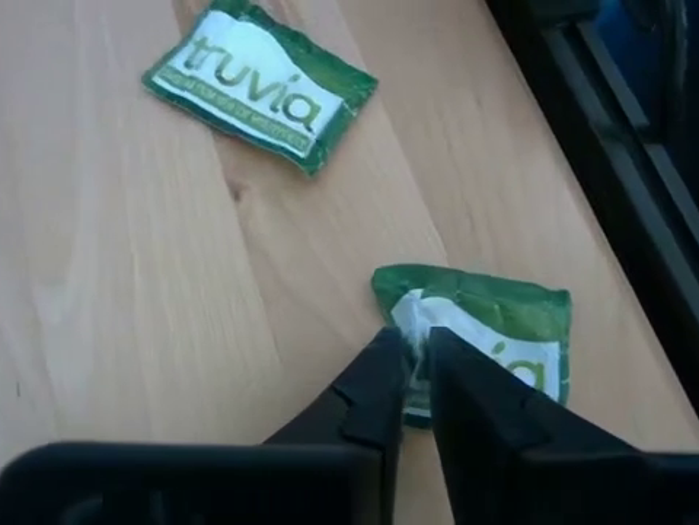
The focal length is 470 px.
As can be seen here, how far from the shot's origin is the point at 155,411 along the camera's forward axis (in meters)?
0.087

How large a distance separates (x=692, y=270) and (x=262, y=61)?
11.3 centimetres

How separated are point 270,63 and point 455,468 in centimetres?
9.3

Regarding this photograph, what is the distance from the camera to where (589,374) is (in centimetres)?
9.6

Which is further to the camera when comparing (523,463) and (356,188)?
(356,188)

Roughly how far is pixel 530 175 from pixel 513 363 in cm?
4.7

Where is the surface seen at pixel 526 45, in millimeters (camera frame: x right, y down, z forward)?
(47, -57, 124)

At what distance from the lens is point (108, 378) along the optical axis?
3.45 inches

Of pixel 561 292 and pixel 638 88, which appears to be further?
pixel 638 88

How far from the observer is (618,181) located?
0.114 metres

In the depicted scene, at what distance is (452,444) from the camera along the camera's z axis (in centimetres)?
8.1

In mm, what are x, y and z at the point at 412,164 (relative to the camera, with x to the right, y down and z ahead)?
(15, -23, 108)

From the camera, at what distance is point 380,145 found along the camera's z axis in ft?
0.356

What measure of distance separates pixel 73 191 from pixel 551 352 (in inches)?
3.96

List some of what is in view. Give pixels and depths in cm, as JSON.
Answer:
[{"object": "Truvia sachet", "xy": [485, 339], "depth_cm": 9.0}, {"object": "black frame rail", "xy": [657, 248], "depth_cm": 11.0}]

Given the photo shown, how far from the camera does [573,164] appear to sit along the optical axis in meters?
0.118

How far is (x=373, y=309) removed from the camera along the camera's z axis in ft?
0.308

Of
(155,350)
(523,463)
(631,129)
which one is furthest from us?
(631,129)
